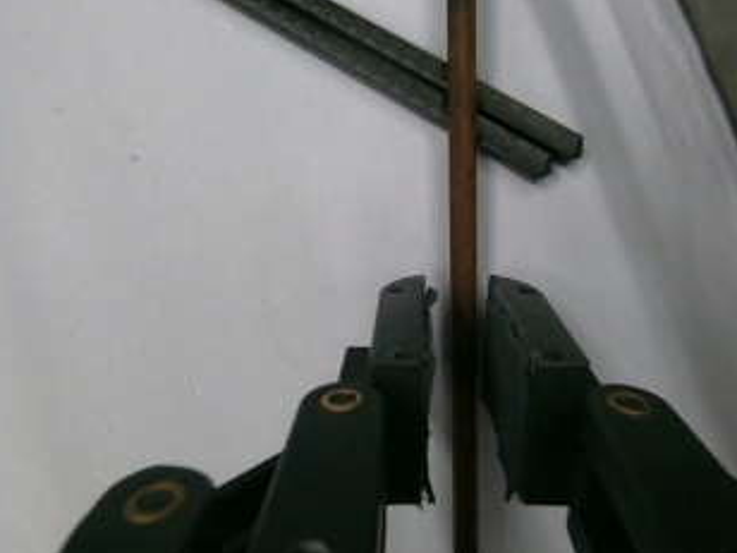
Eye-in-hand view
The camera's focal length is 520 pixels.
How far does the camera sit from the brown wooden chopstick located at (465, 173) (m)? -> approx. 0.11 m
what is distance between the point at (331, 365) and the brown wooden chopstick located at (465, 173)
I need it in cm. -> approx. 5 cm
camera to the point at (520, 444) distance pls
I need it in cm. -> approx. 7 cm
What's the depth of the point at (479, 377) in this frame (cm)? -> approx. 9 cm
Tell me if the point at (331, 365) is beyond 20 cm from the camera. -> nope
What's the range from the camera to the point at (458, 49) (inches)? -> approx. 4 in
